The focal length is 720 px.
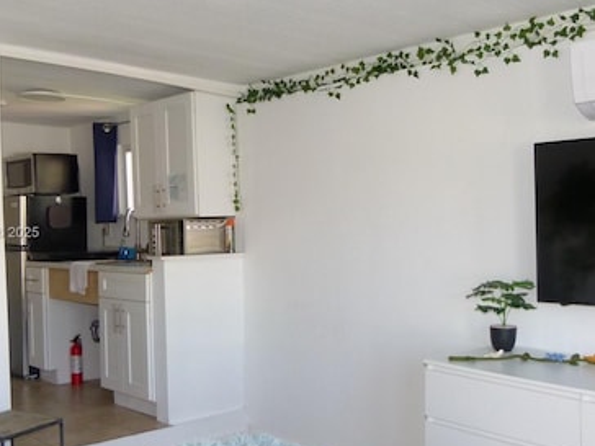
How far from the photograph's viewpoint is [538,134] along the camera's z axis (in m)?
3.22

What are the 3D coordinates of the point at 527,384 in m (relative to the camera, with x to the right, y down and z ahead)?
(0.90, 0.63, 2.74)

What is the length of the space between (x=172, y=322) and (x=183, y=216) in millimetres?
738

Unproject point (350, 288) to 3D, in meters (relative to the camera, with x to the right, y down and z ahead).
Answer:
(0.31, 0.38, 4.18)

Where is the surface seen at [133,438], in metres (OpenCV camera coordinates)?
(-0.96, 1.28, 4.30)

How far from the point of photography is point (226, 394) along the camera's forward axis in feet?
15.9

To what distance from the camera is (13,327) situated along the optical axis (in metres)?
6.25

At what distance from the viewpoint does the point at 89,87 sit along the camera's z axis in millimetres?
4926

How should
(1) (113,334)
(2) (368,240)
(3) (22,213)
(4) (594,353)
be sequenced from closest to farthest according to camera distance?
(4) (594,353)
(2) (368,240)
(1) (113,334)
(3) (22,213)

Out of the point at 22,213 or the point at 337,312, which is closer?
the point at 337,312

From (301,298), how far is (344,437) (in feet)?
2.89

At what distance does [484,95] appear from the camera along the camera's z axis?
3458 mm

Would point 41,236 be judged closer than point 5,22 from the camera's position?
No

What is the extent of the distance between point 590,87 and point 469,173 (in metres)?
0.87

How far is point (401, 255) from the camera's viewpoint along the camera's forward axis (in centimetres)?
389

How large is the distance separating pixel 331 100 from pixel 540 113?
1.43 meters

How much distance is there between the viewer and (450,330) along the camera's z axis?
3631 mm

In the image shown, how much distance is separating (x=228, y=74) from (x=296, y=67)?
49cm

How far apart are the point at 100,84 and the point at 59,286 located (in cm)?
187

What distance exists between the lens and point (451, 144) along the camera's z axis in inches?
142

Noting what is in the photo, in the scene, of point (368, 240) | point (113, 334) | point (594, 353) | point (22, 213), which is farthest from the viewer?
point (22, 213)

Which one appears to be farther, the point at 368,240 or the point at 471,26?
the point at 368,240

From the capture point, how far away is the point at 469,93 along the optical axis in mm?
3530
